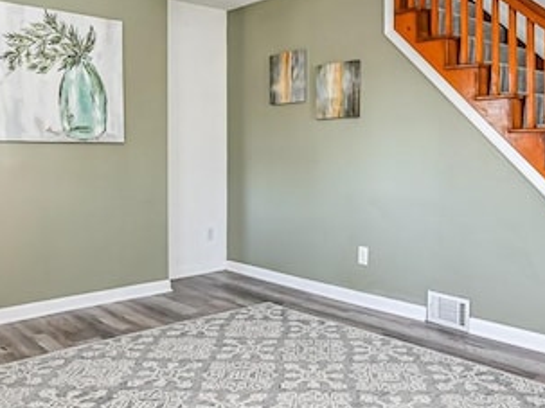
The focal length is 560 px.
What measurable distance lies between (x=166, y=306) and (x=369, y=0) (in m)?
2.61

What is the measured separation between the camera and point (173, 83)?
4823 mm

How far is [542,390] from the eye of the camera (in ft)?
8.45

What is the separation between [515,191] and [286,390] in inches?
68.6

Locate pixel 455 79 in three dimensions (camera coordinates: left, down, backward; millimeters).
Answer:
(-1145, -776, -3416)

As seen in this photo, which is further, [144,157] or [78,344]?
[144,157]

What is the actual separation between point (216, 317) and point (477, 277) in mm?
1680

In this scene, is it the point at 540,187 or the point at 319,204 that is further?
the point at 319,204

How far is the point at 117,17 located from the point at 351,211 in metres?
2.23

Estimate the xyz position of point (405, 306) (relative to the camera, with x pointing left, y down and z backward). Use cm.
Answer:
(-91, 69, -382)

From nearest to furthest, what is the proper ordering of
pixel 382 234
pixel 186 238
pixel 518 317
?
1. pixel 518 317
2. pixel 382 234
3. pixel 186 238

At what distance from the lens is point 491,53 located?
349 centimetres

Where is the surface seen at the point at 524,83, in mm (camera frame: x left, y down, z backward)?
(-1676, -805, -3641)

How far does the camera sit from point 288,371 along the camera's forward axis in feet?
9.25

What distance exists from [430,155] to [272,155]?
5.07 feet

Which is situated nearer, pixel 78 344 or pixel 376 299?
pixel 78 344

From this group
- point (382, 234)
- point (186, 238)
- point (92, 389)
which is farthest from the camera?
point (186, 238)

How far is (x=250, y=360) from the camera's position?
9.72ft

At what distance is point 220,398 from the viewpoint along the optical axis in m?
2.52

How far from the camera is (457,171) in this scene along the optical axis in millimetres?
3473

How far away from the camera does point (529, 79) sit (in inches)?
121

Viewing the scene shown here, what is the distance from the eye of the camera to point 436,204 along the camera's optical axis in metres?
3.61

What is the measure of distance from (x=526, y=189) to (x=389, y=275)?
1.15m
